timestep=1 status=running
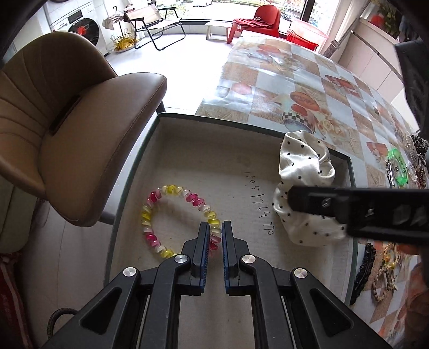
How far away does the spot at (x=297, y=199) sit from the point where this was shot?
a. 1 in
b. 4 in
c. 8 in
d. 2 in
b
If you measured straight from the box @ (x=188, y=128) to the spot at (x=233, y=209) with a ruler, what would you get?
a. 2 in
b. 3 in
b
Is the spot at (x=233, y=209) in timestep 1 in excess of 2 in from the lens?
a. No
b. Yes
b
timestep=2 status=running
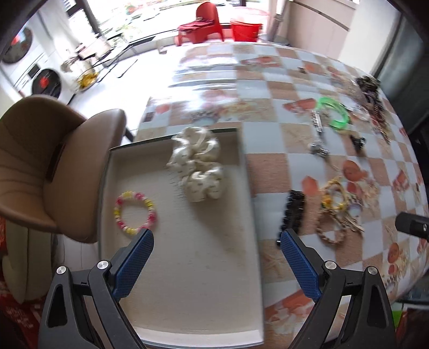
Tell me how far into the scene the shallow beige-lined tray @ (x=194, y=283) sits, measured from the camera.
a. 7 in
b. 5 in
a
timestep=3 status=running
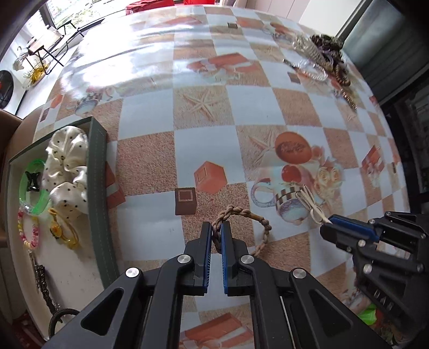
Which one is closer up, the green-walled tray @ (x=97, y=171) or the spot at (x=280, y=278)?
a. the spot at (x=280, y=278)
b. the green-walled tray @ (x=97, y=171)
a
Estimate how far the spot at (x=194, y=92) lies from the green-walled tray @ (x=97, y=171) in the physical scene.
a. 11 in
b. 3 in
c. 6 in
c
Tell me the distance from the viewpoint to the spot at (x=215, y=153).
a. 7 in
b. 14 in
a
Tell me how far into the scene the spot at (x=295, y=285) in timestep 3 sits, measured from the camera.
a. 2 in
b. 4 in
a
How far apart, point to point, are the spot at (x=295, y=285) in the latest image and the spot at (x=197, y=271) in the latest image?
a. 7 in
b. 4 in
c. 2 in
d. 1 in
c
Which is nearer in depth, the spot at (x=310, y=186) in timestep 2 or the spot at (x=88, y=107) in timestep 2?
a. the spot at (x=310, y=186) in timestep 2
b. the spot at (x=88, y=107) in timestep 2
a
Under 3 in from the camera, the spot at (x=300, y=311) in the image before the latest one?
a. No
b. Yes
a
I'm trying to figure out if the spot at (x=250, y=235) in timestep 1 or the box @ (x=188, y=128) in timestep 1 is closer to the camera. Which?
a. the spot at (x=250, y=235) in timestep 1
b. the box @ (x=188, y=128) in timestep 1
a
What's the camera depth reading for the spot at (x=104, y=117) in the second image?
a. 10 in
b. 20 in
b
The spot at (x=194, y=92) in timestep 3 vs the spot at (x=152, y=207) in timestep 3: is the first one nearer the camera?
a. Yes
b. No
b
